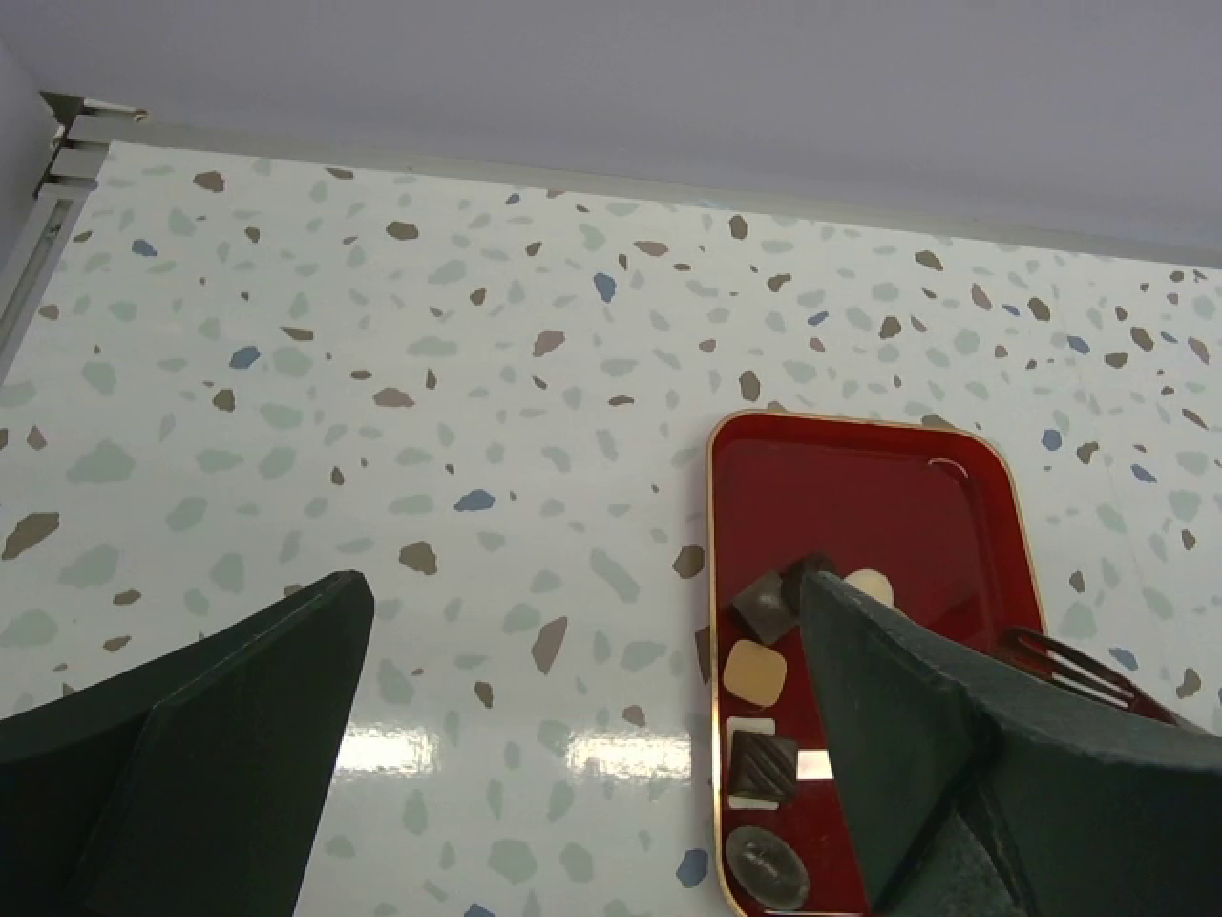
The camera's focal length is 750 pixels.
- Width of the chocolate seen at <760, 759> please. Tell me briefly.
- Something like 0.026 metres.
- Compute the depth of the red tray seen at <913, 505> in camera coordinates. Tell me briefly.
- Estimated at 0.403 metres.
